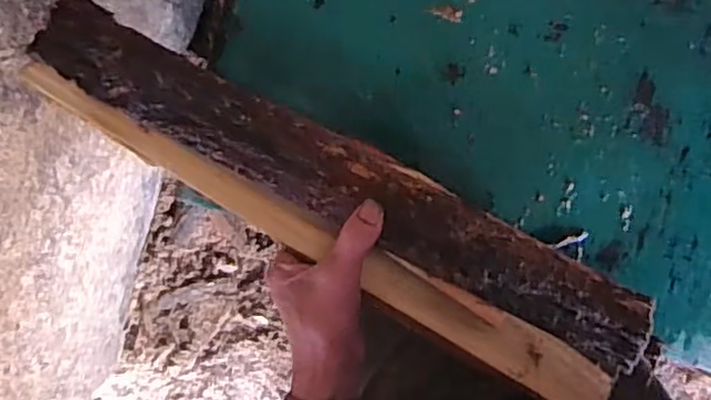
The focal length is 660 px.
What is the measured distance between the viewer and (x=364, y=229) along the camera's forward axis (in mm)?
472

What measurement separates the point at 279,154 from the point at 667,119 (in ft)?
1.001

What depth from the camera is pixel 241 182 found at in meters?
0.489

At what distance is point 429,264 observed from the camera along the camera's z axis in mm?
482

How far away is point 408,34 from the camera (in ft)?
1.690

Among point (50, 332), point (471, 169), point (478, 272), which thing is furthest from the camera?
point (50, 332)

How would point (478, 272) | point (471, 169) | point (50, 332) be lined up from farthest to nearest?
point (50, 332) → point (471, 169) → point (478, 272)

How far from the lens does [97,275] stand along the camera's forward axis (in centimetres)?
108.1

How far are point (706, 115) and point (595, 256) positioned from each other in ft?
0.456

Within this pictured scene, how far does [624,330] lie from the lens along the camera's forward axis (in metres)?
0.484

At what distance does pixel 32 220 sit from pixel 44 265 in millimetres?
97

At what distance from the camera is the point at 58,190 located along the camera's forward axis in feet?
2.776

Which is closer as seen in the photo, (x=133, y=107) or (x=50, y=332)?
(x=133, y=107)

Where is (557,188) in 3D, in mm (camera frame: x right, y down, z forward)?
(162, -9, 533)

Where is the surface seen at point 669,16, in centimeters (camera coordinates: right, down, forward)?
(24.1, -14.1, 51.5)

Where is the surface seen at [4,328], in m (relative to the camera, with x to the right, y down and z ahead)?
(-0.423, 0.155, 0.790)

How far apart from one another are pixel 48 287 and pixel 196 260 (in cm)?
47.2

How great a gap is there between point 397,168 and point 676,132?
0.223 meters

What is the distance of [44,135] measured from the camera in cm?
76.4

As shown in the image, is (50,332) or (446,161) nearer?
(446,161)

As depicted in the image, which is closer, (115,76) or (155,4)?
(115,76)

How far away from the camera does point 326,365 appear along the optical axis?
45.4cm

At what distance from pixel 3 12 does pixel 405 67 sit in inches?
15.14
